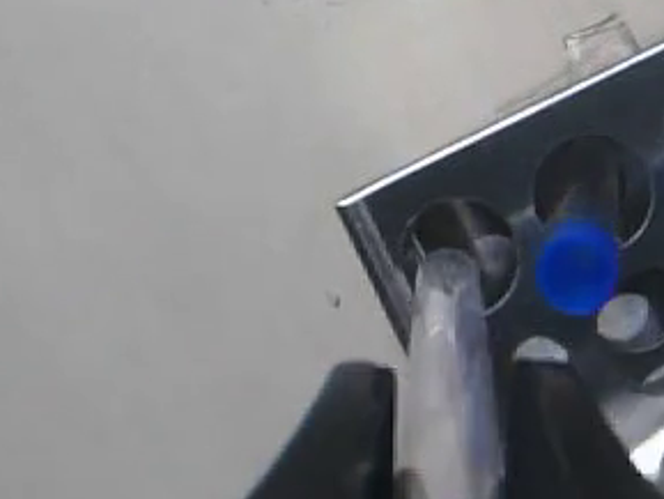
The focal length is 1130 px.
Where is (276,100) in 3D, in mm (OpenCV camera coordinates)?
(-14, -37, 284)

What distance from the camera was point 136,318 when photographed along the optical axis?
29.2cm

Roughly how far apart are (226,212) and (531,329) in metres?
0.114

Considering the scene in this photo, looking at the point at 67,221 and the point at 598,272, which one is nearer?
the point at 598,272

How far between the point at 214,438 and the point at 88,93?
0.091 m

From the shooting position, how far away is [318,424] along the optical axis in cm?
10.2

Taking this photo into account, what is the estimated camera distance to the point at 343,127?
281 mm

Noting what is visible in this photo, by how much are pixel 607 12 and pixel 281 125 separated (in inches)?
3.38

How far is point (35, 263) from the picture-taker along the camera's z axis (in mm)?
295

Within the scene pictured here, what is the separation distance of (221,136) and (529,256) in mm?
116

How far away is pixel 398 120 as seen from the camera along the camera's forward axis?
0.279 meters

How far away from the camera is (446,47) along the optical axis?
0.277 m

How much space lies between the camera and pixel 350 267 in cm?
28.3

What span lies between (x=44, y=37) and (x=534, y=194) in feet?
0.496

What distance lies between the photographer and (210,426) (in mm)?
291

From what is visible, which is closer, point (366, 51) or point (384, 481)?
point (384, 481)

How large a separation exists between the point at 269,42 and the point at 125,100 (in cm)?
3.9

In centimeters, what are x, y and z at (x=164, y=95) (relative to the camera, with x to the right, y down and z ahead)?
(-4.2, -3.9, 28.8)

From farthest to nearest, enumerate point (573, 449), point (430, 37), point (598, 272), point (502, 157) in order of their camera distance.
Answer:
point (430, 37) > point (502, 157) > point (598, 272) > point (573, 449)

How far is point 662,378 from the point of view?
0.193 m

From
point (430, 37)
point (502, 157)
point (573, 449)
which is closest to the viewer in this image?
point (573, 449)

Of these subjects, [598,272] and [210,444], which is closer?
[598,272]

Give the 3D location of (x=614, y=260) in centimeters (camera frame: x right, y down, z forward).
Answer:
(4.0, 0.2, 16.0)
